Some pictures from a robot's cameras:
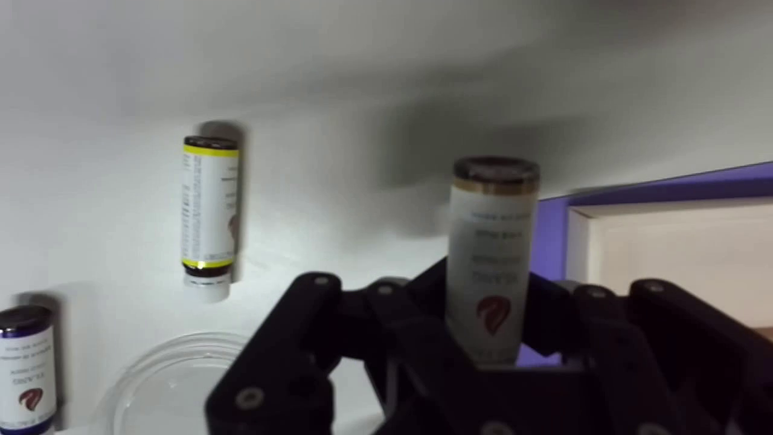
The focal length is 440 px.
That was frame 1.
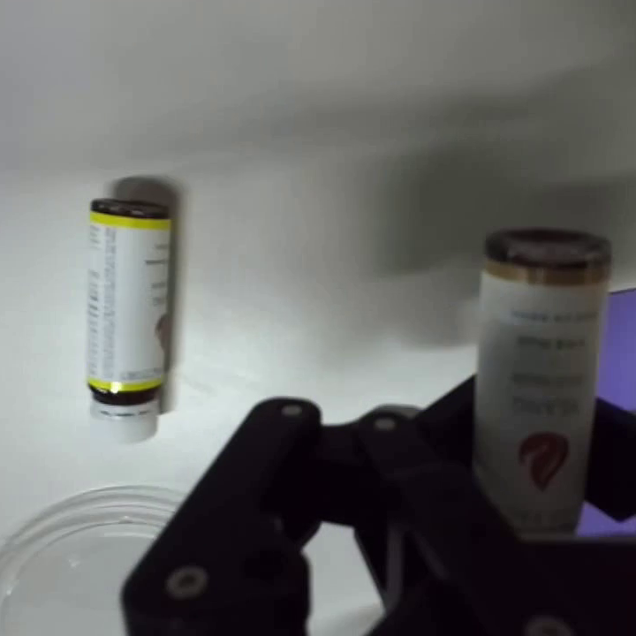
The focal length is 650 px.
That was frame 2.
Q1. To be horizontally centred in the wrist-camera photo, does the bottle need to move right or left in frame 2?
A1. Right.

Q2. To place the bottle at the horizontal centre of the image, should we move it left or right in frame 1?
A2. Right.

